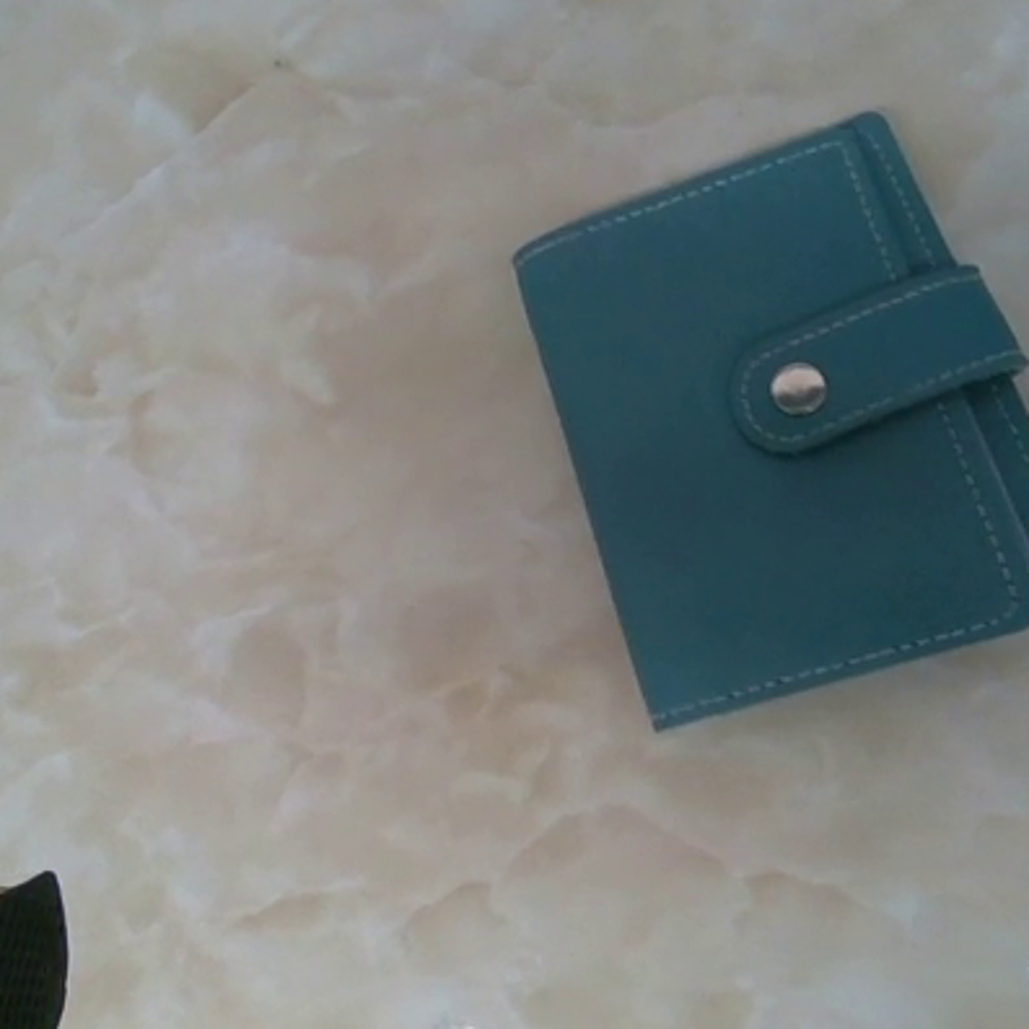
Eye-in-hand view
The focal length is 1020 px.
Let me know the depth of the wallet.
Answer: 18.5cm.
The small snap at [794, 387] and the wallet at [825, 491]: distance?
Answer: 2.0cm.
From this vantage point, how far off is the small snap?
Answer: 18.7cm.
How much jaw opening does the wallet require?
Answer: 8.3cm.
